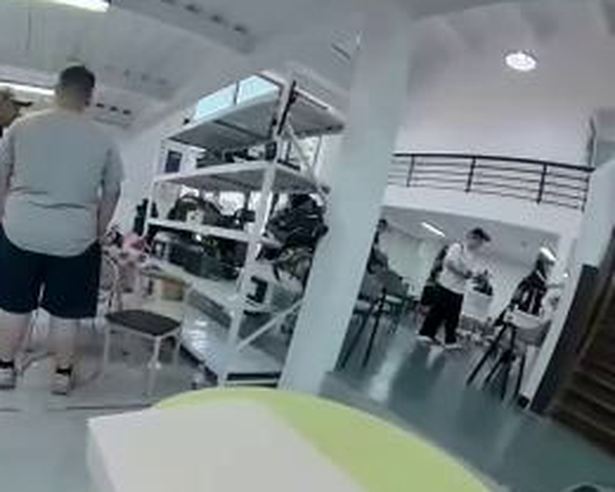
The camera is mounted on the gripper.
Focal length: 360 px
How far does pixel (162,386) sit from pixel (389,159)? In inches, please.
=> 77.5 in
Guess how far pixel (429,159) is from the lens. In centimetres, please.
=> 868.6 cm
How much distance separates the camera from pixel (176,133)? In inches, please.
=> 125.5 in
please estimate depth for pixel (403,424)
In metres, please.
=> 1.822 m
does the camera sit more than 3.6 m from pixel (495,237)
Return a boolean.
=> True
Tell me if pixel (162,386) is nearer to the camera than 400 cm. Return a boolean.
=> True
